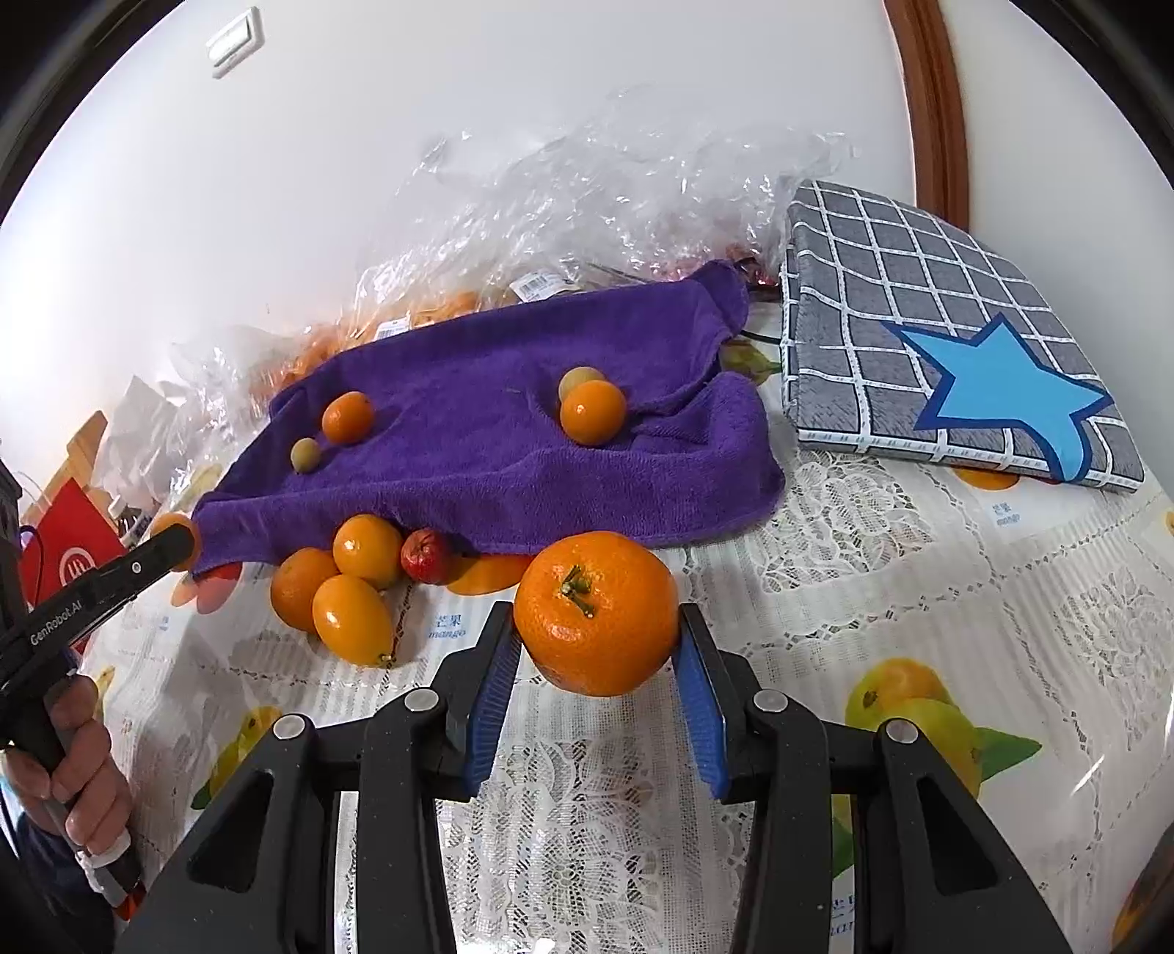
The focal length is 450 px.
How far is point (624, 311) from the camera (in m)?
0.304
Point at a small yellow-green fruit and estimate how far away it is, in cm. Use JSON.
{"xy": [307, 455], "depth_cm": 26.8}
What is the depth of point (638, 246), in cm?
34.0
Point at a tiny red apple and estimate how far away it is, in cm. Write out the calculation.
Pixel: (425, 558)
Endpoints: (426, 528), (426, 583)
Span in the image = 583 - 528 = 55 px
True span ≈ 2.3 cm
Distance from the camera = focal length × true span / span in the image = 450 × 2.3 / 55 = 18.8 cm
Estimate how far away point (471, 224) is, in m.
0.388
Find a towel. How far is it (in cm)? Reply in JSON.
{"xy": [467, 452], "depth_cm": 24.6}
